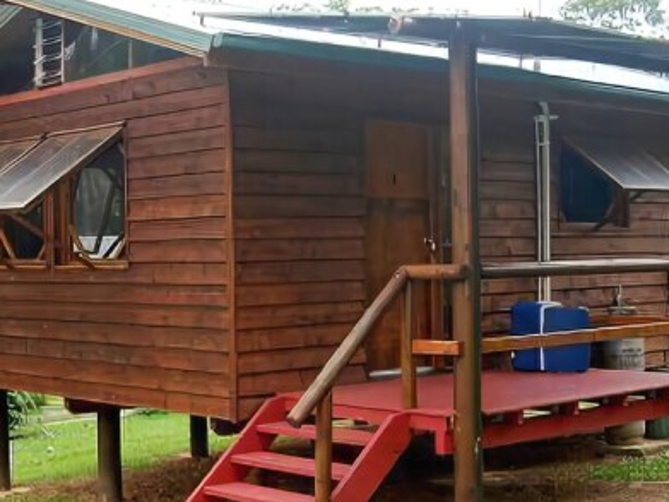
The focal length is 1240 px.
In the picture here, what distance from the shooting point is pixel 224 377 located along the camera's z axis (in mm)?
8112

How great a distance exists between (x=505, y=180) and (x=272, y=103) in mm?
2731

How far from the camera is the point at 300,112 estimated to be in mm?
8478

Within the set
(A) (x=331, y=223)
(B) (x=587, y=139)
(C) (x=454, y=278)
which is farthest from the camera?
(B) (x=587, y=139)

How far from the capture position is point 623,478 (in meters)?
9.93

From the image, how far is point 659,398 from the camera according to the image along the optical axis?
30.4 feet

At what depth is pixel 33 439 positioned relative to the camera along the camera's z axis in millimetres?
15949

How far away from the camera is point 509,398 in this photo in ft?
26.5

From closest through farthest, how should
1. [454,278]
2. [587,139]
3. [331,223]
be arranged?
[454,278] → [331,223] → [587,139]

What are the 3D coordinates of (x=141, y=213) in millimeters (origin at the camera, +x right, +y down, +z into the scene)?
(-1389, -271, 8867)

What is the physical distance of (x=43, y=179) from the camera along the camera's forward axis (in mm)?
8746

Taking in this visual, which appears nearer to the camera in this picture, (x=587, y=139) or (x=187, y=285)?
(x=187, y=285)

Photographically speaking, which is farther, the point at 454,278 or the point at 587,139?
the point at 587,139

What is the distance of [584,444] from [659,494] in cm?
300

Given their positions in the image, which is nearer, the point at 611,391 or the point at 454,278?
the point at 454,278

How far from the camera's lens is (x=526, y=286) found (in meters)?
10.5

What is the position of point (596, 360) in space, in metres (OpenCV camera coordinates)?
(2.32, 0.97, 11.00)

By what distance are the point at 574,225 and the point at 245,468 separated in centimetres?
450

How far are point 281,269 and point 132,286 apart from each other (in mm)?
1328

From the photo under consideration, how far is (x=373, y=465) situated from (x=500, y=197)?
3629 millimetres

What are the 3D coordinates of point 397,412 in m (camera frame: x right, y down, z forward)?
(0.38, 0.97, 7.45)

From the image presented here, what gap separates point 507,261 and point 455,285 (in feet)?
10.0

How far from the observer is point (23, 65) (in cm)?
1063
